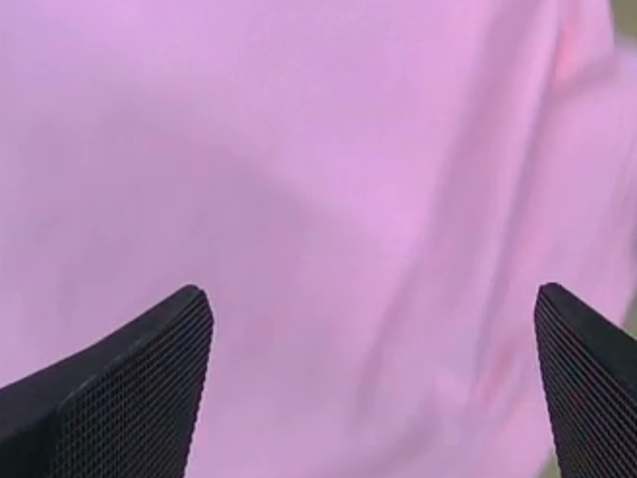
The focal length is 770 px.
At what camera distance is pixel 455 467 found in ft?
0.963

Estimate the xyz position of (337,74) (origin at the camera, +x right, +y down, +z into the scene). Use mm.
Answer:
(8, -63, 289)

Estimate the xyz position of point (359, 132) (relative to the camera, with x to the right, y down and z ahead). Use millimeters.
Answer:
(16, -41, 290)

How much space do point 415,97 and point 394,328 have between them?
88 millimetres

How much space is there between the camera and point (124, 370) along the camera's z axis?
0.358ft

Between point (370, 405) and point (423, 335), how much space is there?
3.3 cm

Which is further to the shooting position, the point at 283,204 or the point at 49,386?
the point at 283,204

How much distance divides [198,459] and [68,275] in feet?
0.271

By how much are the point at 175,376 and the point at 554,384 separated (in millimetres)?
65

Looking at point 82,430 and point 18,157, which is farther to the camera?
point 18,157

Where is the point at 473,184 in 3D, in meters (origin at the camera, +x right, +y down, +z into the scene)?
(0.060, -0.021, 0.291)

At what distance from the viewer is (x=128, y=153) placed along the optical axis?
0.289 m

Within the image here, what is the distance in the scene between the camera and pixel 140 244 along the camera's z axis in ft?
0.951

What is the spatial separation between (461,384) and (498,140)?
0.095 m

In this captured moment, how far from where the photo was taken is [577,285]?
0.962ft

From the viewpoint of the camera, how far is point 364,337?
0.292 m

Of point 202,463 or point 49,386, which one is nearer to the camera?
point 49,386

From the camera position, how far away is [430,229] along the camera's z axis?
29.1cm

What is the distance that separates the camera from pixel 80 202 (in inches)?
11.39

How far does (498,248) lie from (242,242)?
0.319ft

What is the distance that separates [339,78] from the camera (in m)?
0.289
